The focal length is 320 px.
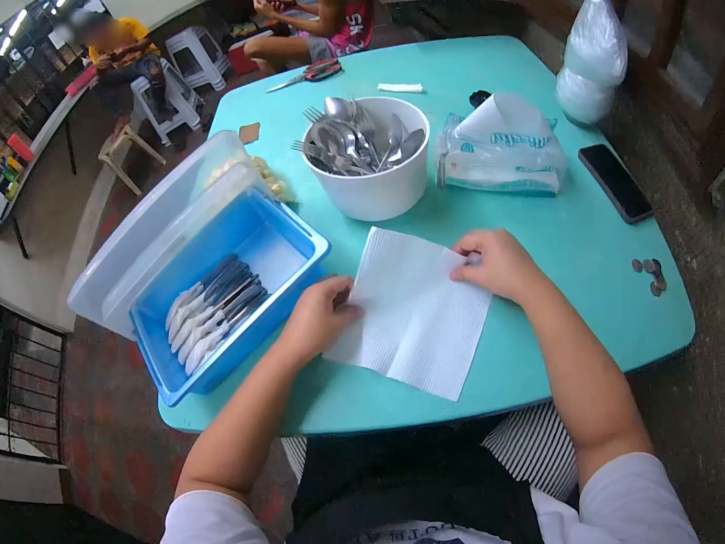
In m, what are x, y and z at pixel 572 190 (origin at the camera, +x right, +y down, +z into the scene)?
(0.351, -0.140, 0.441)

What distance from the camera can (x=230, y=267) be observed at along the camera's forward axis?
19.84 inches

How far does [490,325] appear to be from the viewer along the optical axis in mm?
387

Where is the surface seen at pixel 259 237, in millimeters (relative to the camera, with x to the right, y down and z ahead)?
(-174, -59, 522)

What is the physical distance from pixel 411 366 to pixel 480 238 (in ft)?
0.582

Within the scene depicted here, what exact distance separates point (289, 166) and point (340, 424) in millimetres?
478

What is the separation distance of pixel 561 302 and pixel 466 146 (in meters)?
0.243

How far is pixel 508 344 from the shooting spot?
374 millimetres

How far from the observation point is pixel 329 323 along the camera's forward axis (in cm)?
37.5

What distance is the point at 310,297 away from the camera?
1.228 ft

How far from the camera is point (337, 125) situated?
0.442 metres

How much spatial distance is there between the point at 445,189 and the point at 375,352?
282 millimetres

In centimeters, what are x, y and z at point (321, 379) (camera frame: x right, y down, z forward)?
(-5.2, 13.8, 39.5)

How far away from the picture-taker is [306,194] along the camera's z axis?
567mm

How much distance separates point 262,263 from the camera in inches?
19.84

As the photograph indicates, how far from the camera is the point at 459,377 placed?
363mm

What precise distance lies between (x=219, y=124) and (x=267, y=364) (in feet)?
2.252
